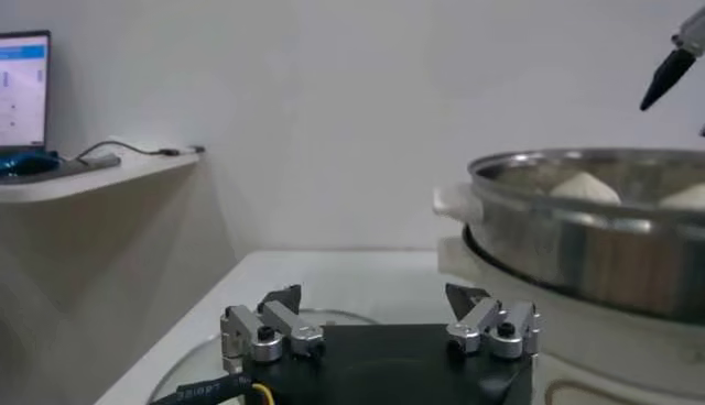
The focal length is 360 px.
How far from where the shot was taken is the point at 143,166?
0.582m

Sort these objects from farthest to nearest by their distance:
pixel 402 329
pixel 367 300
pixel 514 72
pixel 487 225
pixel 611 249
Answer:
pixel 514 72 > pixel 367 300 > pixel 487 225 > pixel 611 249 > pixel 402 329

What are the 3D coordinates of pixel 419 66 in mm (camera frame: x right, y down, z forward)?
(112, -246, 638)

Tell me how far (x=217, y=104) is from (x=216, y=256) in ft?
1.056

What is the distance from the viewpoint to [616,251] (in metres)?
0.228

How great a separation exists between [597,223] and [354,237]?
53.6 cm

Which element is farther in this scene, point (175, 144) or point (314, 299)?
point (175, 144)

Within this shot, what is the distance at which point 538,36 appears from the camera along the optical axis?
600 millimetres

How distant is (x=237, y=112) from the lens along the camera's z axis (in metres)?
0.700

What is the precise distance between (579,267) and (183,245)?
75.8 cm

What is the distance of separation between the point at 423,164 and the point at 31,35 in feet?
2.658

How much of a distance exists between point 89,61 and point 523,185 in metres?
0.823

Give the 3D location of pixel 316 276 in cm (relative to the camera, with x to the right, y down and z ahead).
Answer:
(-6.9, 12.3, 63.2)

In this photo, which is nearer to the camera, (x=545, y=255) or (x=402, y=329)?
(x=402, y=329)

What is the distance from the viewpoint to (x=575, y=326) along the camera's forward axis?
0.261 meters

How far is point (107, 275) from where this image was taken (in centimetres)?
82.7

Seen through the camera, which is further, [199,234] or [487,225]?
[199,234]

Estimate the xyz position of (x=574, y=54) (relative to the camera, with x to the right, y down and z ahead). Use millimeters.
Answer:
(367, -254, 602)

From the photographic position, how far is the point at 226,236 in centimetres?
77.0

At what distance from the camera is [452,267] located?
1.170 ft

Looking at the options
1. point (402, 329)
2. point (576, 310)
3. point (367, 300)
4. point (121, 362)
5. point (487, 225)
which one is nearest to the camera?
point (402, 329)

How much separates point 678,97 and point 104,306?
48.92 inches

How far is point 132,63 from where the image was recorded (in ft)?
2.295
